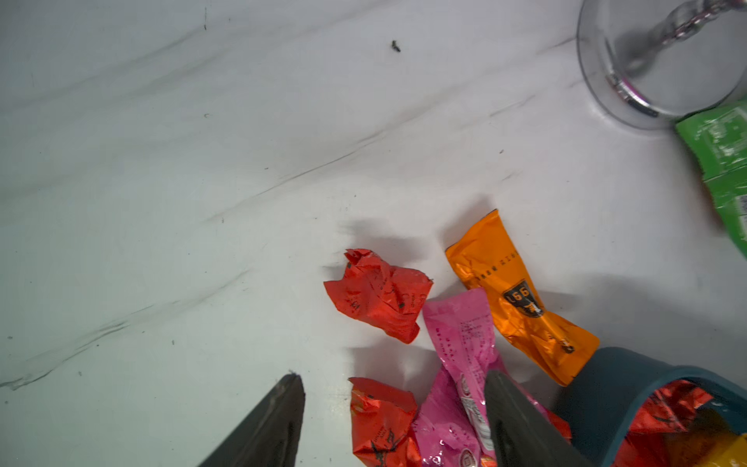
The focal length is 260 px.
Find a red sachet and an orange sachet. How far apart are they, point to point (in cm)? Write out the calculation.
Red sachet: pixel (379, 294), depth ≈ 17.8 cm
Orange sachet: pixel (486, 261), depth ≈ 20.2 cm
Difference across the image ≈ 8.4 cm
Depth difference = 20.2 - 17.8 = 2.4 cm
Straight-line distance = √(difference across the image² + depth difference²) = √(8.4² + 2.4²) = 8.7 cm
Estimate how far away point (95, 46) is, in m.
0.197
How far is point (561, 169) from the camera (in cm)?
22.7
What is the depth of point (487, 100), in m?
0.221
